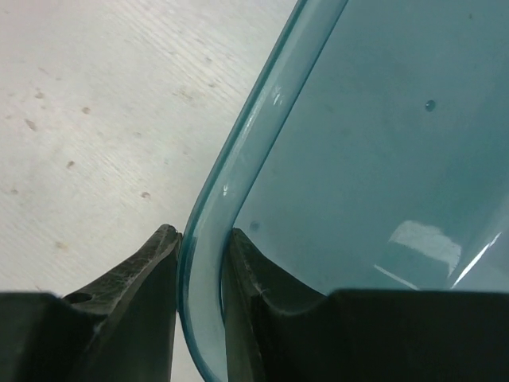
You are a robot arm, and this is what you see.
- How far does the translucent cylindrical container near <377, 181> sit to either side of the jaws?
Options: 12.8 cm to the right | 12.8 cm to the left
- 12.8 cm to the right
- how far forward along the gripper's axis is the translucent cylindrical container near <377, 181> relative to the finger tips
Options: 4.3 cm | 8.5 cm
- 8.5 cm
